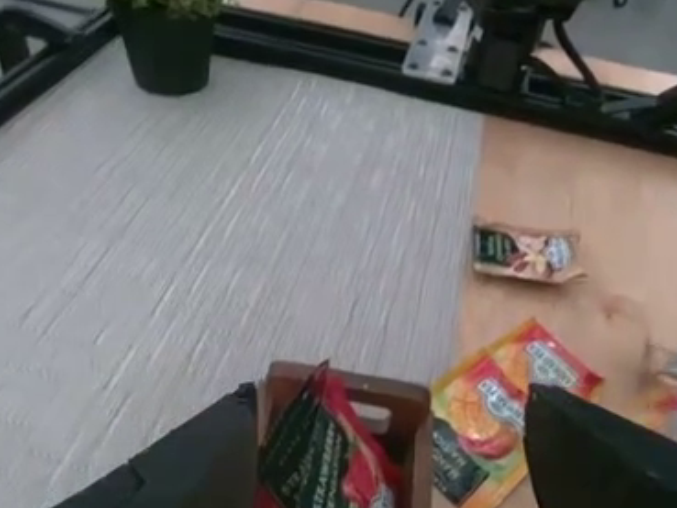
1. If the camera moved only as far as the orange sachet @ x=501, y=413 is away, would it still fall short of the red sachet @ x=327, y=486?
no
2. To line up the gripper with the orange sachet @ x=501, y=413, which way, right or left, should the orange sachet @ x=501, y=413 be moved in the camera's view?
left
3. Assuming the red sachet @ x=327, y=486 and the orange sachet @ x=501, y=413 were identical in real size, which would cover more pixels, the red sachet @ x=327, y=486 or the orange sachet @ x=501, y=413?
the red sachet
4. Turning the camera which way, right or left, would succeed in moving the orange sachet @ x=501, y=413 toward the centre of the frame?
right
